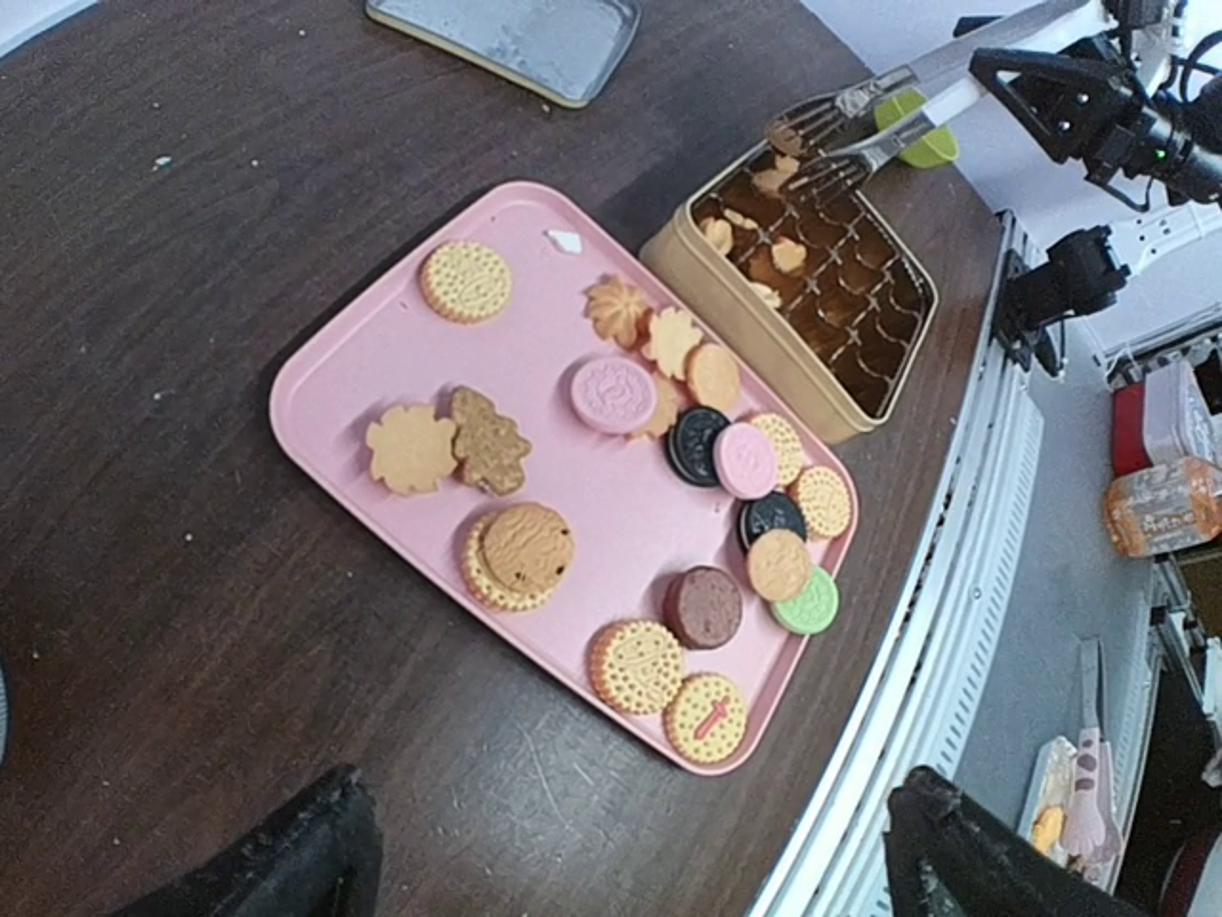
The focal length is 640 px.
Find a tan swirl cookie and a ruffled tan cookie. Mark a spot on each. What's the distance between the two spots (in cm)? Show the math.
Tan swirl cookie: pixel (409, 440), depth: about 28.0 cm
Ruffled tan cookie: pixel (617, 310), depth: about 36.1 cm
Gap in the image plane: about 12.2 cm
Depth gap = 36.1 - 28.0 = 8.1 cm
Straight-line distance = sqrt(gap in the image plane^2 + depth gap^2) = sqrt(12.2^2 + 8.1^2) = 14.6 cm
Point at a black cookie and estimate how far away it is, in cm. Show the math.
Pixel: (690, 440)
Opposite edges: (689, 482), (701, 407)
Span in pixels = sqrt((701 - 689)^2 + (482 - 407)^2) = 76 px
Actual span: about 4.4 cm
Depth = focal length * actual span / span in pixels = 640 * 4.4 / 76 = 37.1 cm
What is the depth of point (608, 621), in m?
0.32
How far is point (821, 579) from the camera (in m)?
0.37
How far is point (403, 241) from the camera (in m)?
0.32
